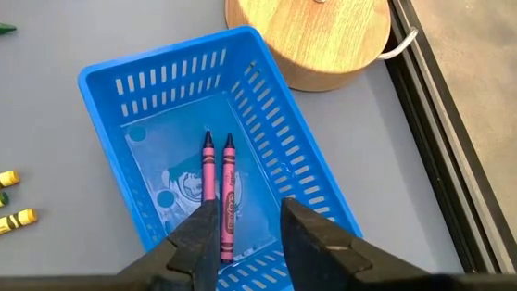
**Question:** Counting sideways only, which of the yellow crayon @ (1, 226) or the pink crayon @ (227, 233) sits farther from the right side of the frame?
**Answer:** The yellow crayon

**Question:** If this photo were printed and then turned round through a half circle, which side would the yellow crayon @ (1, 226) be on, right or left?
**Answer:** Right

